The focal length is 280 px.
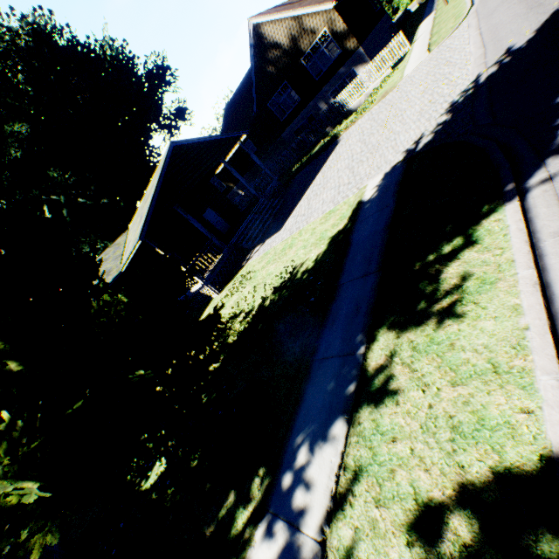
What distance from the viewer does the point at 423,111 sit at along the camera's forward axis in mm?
9133

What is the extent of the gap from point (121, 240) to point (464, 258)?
73.2 ft

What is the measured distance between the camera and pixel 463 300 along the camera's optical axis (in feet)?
11.5

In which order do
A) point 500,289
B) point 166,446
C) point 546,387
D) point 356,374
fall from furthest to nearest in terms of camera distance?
point 166,446
point 356,374
point 500,289
point 546,387

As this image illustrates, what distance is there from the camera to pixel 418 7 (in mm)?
33812

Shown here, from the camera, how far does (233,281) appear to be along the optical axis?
46.0 ft

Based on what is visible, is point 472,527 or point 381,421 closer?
point 472,527

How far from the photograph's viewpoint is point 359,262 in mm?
5988

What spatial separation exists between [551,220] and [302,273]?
5.45 metres

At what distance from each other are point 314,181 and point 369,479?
14192 millimetres

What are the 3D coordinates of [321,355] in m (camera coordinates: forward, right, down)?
(4.92, 0.75, 1.33)

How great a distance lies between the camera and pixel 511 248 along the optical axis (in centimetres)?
349

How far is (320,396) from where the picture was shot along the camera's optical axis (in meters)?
4.29

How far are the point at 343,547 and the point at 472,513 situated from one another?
130cm

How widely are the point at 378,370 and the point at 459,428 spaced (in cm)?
120

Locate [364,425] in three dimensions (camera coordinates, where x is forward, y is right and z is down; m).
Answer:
(3.42, 1.04, 1.79)

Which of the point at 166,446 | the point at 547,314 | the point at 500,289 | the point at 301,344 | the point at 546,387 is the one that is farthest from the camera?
the point at 301,344

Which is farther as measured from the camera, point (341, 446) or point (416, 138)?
point (416, 138)

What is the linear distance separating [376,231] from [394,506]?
197 inches

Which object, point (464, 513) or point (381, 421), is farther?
point (381, 421)

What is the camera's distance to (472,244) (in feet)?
13.1

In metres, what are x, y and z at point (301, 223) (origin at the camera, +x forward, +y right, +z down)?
(11.59, 0.92, -2.34)

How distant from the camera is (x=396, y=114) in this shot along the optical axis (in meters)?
11.3
